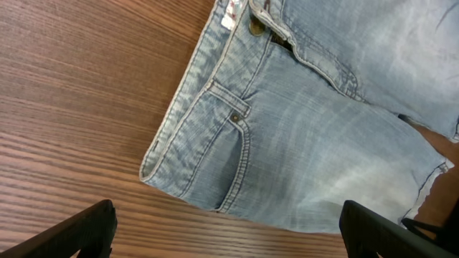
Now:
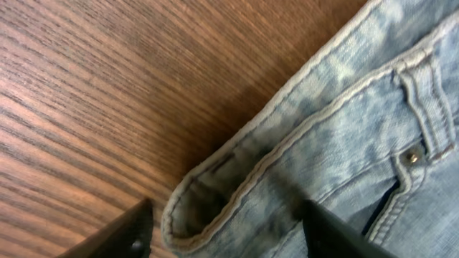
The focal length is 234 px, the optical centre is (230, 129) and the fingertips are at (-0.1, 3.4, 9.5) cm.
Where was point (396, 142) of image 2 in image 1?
[223, 114]
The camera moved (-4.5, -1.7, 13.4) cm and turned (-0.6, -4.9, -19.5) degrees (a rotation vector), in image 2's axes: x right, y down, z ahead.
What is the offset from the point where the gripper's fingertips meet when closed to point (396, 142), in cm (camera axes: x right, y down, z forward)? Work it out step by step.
Same point in image 1: (223, 114)
Lens distortion: small
Without the rotation = (223, 114) rotated by (0.6, 4.9, 19.5) degrees = (248, 113)
Parallax in x = 248 - 396 = -148 px
Pixels from centre = 248 - 230 = 18 px
Depth = (focal length · move right - pixels from centre · move ahead) / parallax = (234 · (-4.5) - 18 · 13.4) / (-148) = (-1053 - 241.2) / (-148) = -1294.2 / (-148) = 8.7 cm
Right of the camera = (x - centre x) · depth / focal length = (396 - 230) · 8.7 / 234 = 6.2 cm
Down from the camera = (y - centre y) · depth / focal length = (142 - 129) · 8.7 / 234 = 0.5 cm
Offset = (right, down, depth) - fingertips = (6.2, 0.5, 8.7) - (-0.1, 3.4, 9.5) = (6.3, -2.9, -0.8) cm
Would the fingertips close on that exact spot? no
